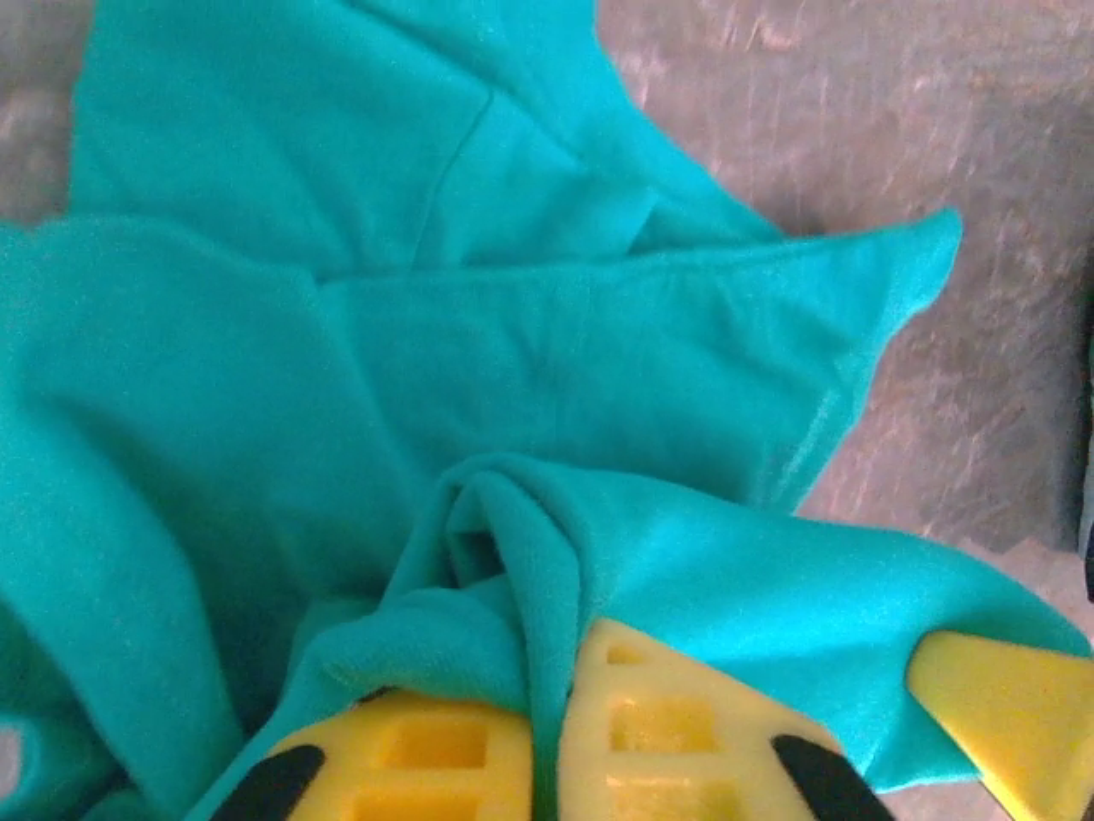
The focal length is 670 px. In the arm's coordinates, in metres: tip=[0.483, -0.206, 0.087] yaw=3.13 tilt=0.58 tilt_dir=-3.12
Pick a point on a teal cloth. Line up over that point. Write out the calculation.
Teal cloth: at (407, 375)
Where the gripper would land: (402, 494)
Offset right in the picture ≈ 0.006 m
Offset up in the picture ≈ 0.022 m
Picture right, in the arm's axes = (cos(yaw), sin(yaw)) = (cos(3.13), sin(3.13)) = (-1.000, 0.012)
Picture up, in the arm's axes = (-sin(yaw), cos(yaw)) = (-0.012, -1.000)
Move = offset right × picture right + offset up × picture up = 0.006 × (-1.000, 0.012) + 0.022 × (-0.012, -1.000) = (-0.006, -0.022) m
Goal = tip + move = (0.483, -0.206) + (-0.006, -0.022) = (0.477, -0.228) m
Distance to move = √((-0.006)² + (-0.022)²) = 0.023 m
Already lined up (within 0.02 m)? 0.023 ≥ 0.02, so no
